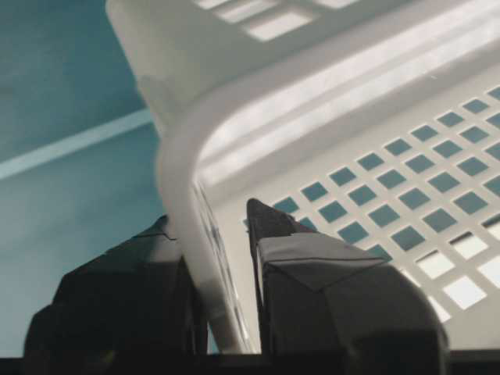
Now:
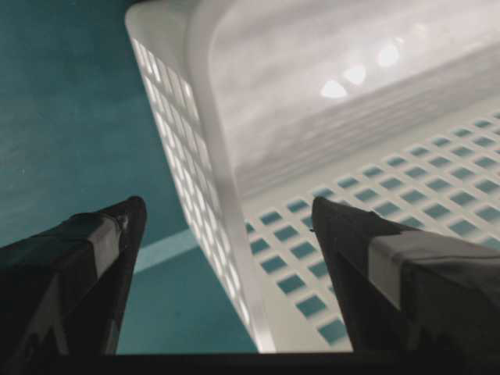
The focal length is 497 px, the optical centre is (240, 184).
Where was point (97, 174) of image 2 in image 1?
[78, 82]
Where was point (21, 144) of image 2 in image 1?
[35, 64]
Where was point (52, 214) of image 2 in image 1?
[55, 105]
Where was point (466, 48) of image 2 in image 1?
out of view
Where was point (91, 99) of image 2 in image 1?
[71, 38]
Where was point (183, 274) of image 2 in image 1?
[137, 148]
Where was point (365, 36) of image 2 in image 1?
out of view
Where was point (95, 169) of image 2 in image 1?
[77, 79]
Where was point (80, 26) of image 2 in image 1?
out of view
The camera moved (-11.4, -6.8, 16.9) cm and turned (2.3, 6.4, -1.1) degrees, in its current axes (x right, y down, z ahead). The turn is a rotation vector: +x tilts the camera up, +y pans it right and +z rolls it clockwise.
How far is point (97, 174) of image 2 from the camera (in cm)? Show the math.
In image 1: (78, 82)
Lens distortion: small
With the camera's turn undone = (78, 82) rotated by (-2.3, -6.4, 1.1) degrees = (17, 95)
Disparity in x = 17 - 97 = -80 px
Pixels from centre = 17 - 240 = -223 px
Depth = (focal length * move right - pixels from centre * move ahead) / disparity = (497 * (-11.4) - (-223) * 16.9) / (-80) = (-5665.8 - (-3768.7)) / (-80) = -1897.1 / (-80) = 23.7 cm
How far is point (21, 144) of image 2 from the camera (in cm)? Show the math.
In image 1: (35, 64)
Lens distortion: small
With the camera's turn undone = (35, 64) rotated by (-2.3, -6.4, 1.1) degrees = (-29, 74)
Disparity in y = 74 - 144 = -70 px
Pixels from centre = 74 - 184 = -110 px
Depth = (focal length * move down - pixels from centre * move ahead) / disparity = (497 * (-6.8) - (-110) * 16.9) / (-70) = (-3379.6 - (-1859)) / (-70) = -1520.6 / (-70) = 21.7 cm
